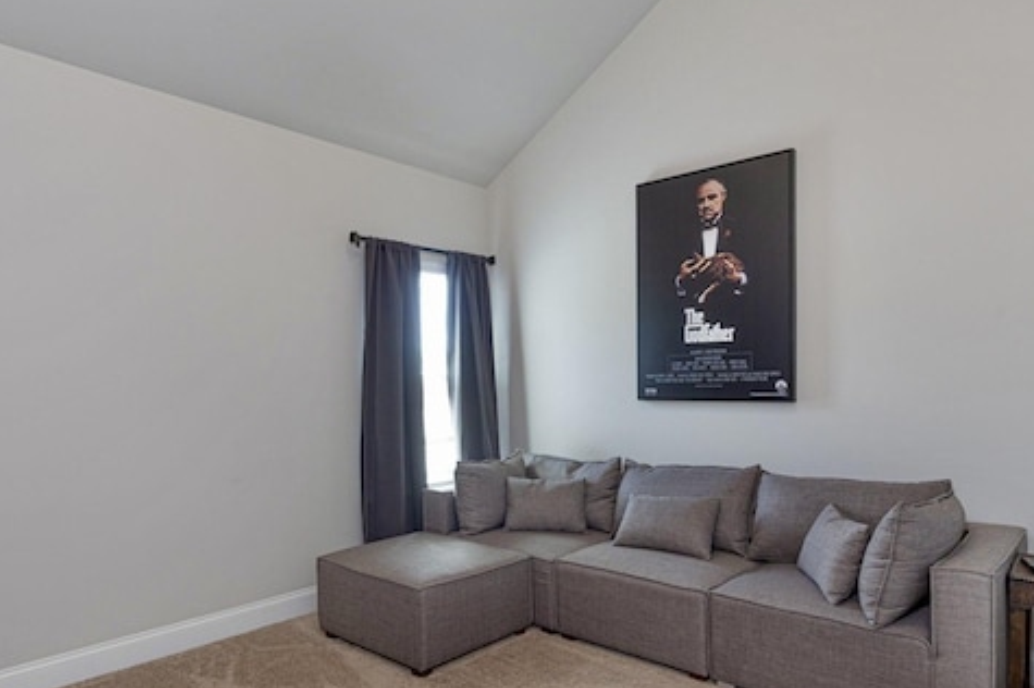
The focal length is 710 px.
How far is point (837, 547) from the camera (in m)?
2.65
